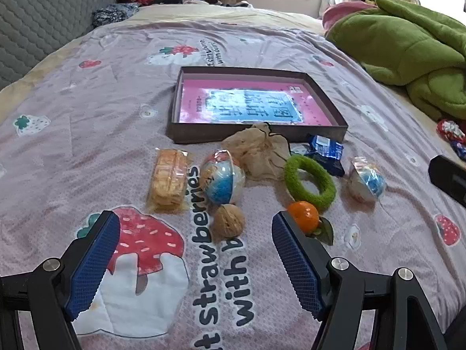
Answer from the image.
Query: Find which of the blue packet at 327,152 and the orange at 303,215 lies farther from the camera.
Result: The blue packet.
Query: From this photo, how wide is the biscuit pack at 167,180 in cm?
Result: Approx. 4.2 cm.
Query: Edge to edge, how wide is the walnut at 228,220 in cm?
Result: Approx. 3.2 cm.
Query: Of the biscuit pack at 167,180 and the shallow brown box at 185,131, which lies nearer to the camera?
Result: The biscuit pack.
